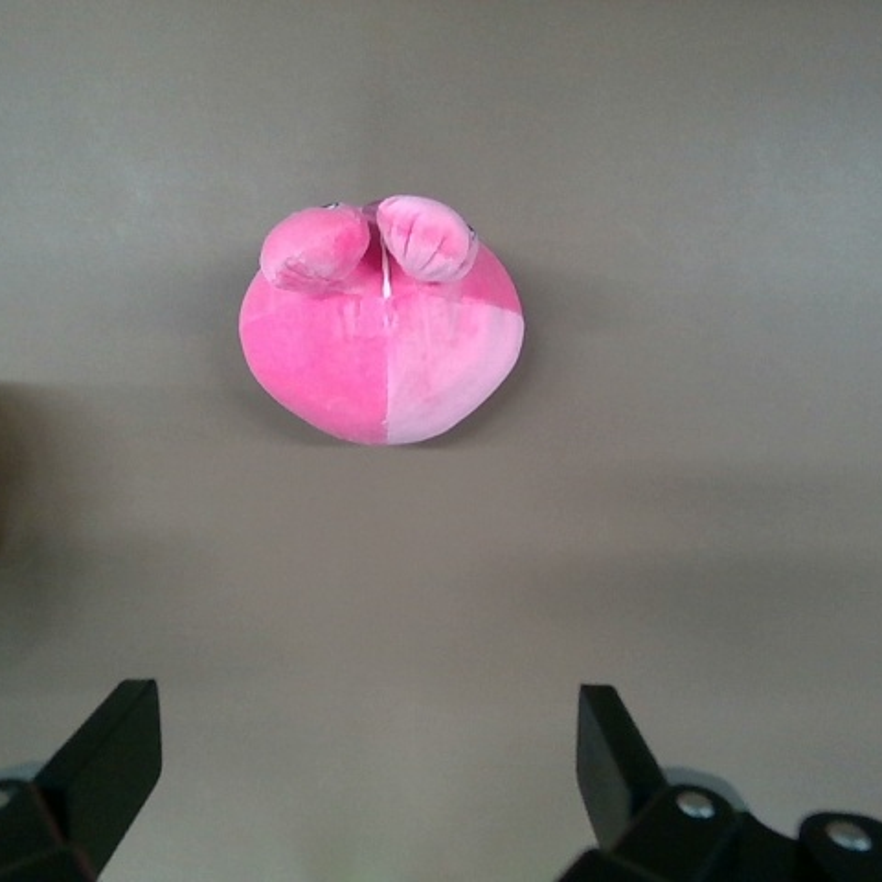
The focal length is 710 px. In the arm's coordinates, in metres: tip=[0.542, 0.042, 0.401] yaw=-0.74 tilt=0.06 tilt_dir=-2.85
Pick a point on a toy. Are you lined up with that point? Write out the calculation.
Toy: pixel (384, 326)
Spot straight below the gripper: (419, 435)
Gap right in the image ≈ -0.015 m
Gap up in the image ≈ 0.085 m
Image right, in the arm's axes = (cos(yaw), sin(yaw)) = (cos(-0.74), sin(-0.74)) = (0.738, -0.674)
Image up, in the arm's axes = (-sin(yaw), cos(yaw)) = (0.674, 0.738)
Move = gap right × image right + gap up × image up = -0.015 × (0.738, -0.674) + 0.085 × (0.674, 0.738) = (0.046, 0.073) m
Goal = tip + move = (0.542, 0.042) + (0.046, 0.073) = (0.588, 0.115) m
Distance to move = √(0.046² + 0.073²) = 0.086 m
Lined up (within 0.02 m)? 0.086 ≥ 0.02, so no
